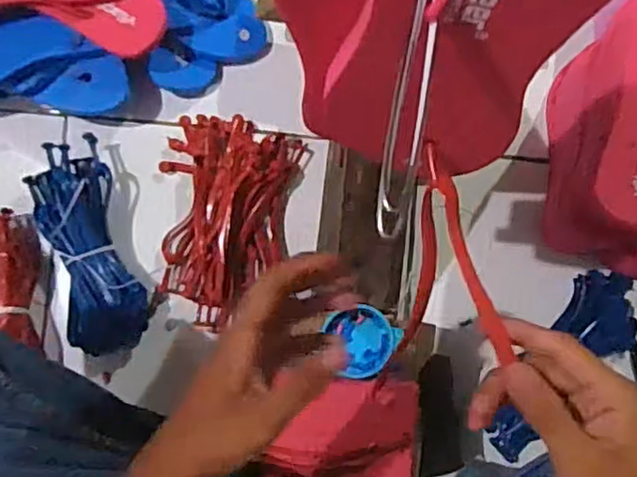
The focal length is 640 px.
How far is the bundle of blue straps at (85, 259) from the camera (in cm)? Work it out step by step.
Edge pixels: (59, 143), (119, 355)
True size ≈ 23.8 cm
Size in pixels = √((119 − 59)² + (355 − 143)²) = 220 px
Depth = focal length × true size / size in pixels = 640 × 23.8 / 220 = 69.2 cm
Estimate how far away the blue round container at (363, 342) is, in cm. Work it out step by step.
Edge pixels: (324, 331), (403, 332)
True size ≈ 7.9 cm
Size in pixels = √((403 − 324)² + (332 − 331)²) = 79 px
Depth = focal length × true size / size in pixels = 640 × 7.9 / 79 = 64.0 cm
